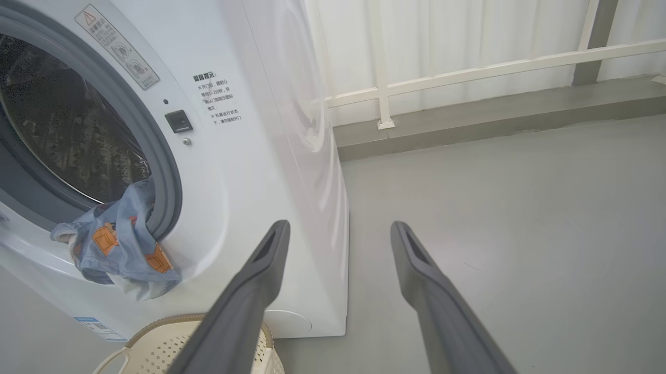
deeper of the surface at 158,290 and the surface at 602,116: surface at 602,116
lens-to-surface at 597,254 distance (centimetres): 53.4
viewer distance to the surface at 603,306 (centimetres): 45.0
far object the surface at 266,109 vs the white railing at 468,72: white railing at 468,72
